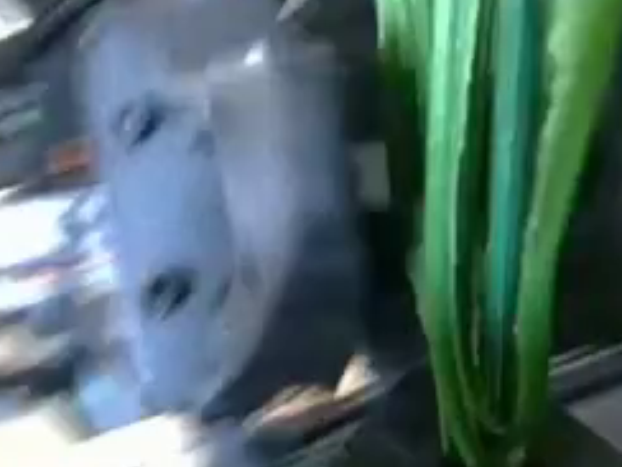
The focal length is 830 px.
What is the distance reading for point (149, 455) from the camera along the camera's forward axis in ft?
2.000

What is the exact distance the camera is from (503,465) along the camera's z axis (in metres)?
0.082

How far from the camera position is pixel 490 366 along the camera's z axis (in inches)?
3.35

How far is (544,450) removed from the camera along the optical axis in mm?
80

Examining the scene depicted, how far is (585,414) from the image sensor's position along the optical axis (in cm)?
48.1

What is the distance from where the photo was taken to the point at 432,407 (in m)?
0.087

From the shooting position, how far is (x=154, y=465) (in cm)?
59.3
